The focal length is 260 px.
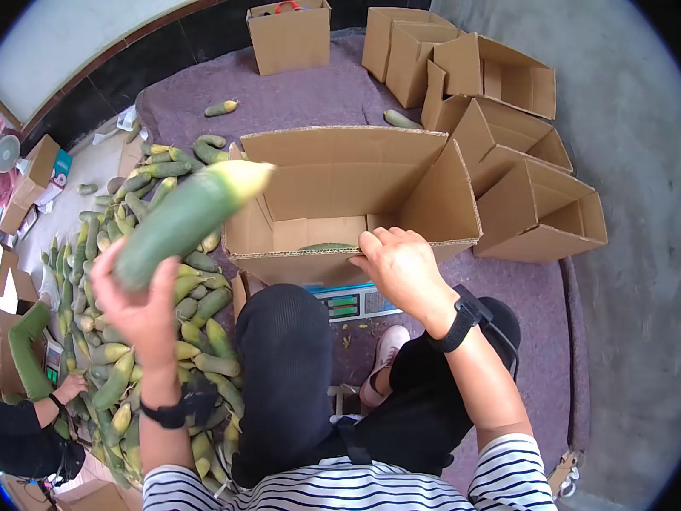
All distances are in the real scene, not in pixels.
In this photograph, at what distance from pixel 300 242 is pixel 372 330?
0.317 meters

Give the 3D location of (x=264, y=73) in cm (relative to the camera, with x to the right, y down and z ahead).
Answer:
(-35.0, -87.2, 99.0)

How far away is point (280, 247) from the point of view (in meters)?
0.650

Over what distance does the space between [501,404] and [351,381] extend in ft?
1.600

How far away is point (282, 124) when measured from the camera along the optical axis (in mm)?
914

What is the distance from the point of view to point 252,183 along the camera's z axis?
244mm

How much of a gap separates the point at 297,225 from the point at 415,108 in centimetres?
74.0

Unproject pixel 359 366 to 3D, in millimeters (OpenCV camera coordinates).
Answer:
(56, 309, 685)

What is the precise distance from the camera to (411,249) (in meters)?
0.282

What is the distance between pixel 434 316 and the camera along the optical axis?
0.261 meters

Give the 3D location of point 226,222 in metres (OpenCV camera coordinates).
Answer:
(-0.142, -0.042, 0.307)

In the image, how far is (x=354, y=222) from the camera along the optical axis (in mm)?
682

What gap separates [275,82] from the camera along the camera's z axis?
97.7 cm

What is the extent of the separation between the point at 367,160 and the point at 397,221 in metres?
0.262

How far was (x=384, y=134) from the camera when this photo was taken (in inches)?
14.99

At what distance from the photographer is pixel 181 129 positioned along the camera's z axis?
0.897 meters
